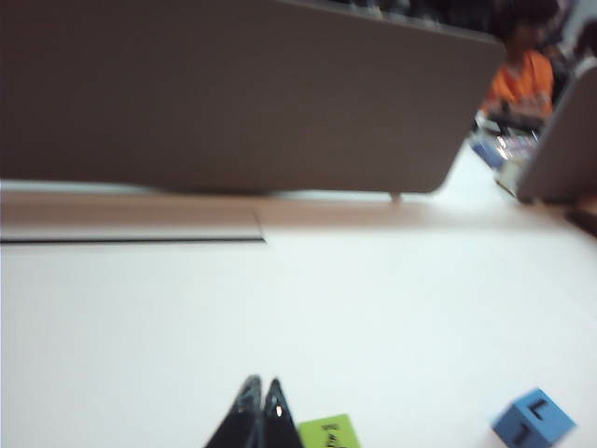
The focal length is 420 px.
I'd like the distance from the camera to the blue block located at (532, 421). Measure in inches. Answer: 17.3 in
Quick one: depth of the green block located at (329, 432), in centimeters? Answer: 38.2 cm
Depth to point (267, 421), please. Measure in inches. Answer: 3.3 in
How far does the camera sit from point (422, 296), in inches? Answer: 25.7 in
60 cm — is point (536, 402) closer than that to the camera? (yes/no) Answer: yes
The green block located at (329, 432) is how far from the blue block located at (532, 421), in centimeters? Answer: 22.0 cm
